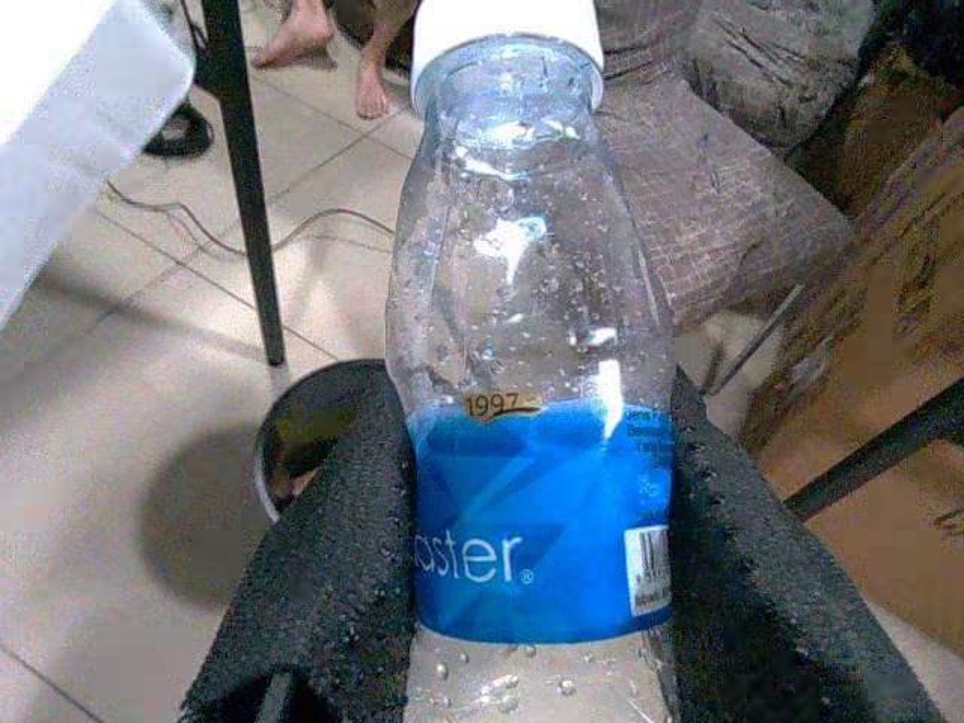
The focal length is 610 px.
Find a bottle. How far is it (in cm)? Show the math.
Position in the image: (530, 338)
Endpoints: (387, 362), (671, 360)
Span in the image = sqrt((671 - 387)**2 + (362 - 360)**2) = 284 px
Physical span ~ 3.7 cm
Distance from the camera = focal length * physical span / span in the image = 610 * 3.7 / 284 = 7.9 cm
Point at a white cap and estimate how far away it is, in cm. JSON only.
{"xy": [446, 23], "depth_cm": 8.3}
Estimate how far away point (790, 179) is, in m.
0.798
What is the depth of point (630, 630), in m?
0.069
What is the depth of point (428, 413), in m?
0.074
